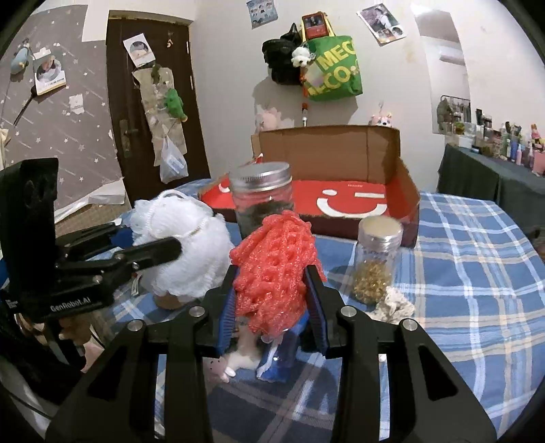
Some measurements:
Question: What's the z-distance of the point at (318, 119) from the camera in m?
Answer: About 1.22 m

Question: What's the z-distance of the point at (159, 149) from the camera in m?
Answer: About 1.28 m

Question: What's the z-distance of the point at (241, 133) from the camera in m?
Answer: About 1.52 m

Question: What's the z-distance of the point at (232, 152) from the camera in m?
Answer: About 1.63 m

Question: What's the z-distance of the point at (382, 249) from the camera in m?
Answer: About 0.15 m

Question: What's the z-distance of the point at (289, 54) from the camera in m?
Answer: About 0.90 m

